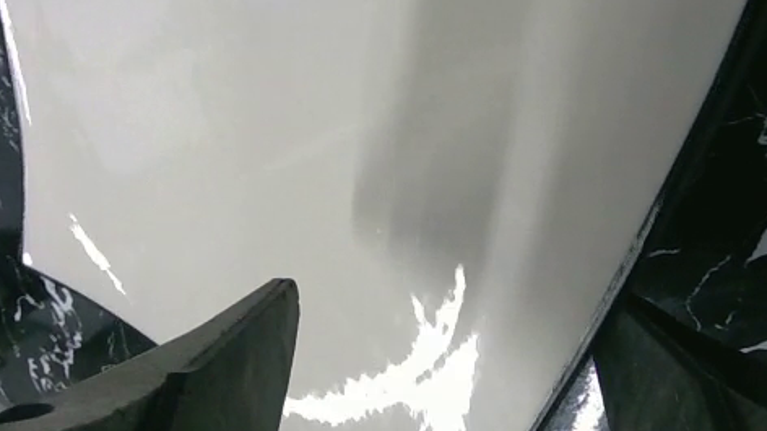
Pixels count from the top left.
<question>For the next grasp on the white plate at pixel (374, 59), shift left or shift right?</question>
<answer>left</answer>
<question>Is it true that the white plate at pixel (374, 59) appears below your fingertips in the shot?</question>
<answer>no</answer>
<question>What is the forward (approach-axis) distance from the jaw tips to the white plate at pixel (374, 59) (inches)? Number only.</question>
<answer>1.5</answer>
